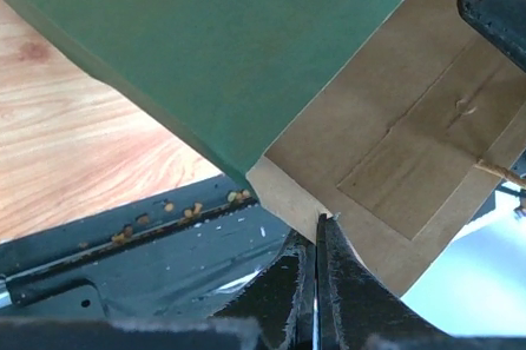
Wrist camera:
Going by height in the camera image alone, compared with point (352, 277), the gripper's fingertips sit higher.
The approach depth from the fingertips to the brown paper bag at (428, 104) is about 77 mm.
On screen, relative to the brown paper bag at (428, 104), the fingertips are lower.
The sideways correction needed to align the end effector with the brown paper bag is 47 mm right.
